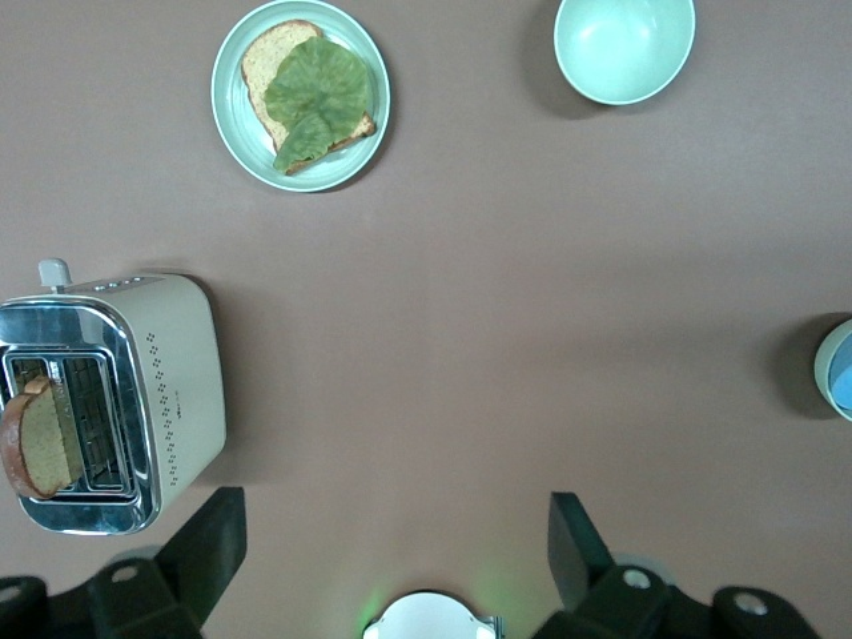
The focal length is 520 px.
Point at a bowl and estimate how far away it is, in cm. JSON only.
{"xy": [622, 49], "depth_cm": 54.7}
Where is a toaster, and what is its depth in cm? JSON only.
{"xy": [123, 345], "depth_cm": 48.1}
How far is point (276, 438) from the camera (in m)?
0.69
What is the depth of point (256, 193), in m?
0.61
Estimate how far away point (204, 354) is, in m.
0.61
